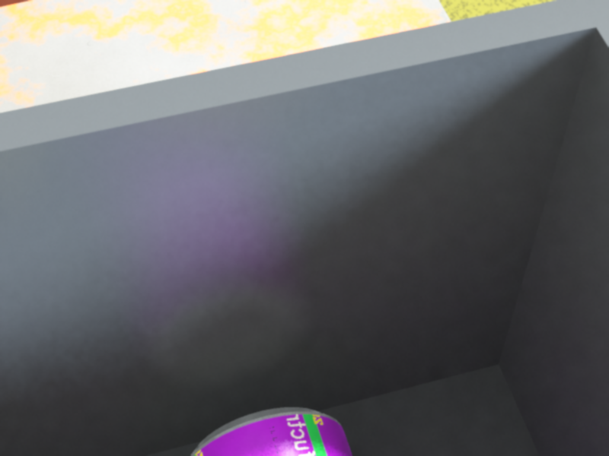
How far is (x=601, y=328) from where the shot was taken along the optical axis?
0.329 meters

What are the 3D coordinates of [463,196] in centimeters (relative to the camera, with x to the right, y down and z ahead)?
(4.5, -0.9, 33.3)

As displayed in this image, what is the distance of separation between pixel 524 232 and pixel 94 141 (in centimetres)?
14.6

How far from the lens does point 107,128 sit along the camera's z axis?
270mm

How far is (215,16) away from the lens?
1.754ft

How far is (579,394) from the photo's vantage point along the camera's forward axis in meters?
0.356

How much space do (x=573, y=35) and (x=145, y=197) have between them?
0.372ft

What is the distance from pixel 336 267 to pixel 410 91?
0.072 metres

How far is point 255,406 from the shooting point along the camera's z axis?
0.398m

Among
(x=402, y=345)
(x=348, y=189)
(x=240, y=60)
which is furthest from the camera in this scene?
(x=240, y=60)

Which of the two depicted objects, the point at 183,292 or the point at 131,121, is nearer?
the point at 131,121

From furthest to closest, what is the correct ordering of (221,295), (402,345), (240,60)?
(240,60), (402,345), (221,295)

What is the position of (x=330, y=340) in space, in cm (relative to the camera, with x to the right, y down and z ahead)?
(0.8, 3.6, 37.6)

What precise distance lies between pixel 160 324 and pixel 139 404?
0.045 m

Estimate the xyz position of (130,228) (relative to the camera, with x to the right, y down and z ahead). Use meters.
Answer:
(-0.044, 0.000, 0.301)

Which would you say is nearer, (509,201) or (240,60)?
(509,201)

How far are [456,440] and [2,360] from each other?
0.528ft

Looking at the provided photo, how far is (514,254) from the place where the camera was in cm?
36.7

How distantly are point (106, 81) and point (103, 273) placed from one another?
8.40 inches

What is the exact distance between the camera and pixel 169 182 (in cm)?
29.1

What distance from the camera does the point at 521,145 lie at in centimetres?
32.2

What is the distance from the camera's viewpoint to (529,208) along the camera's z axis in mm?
348
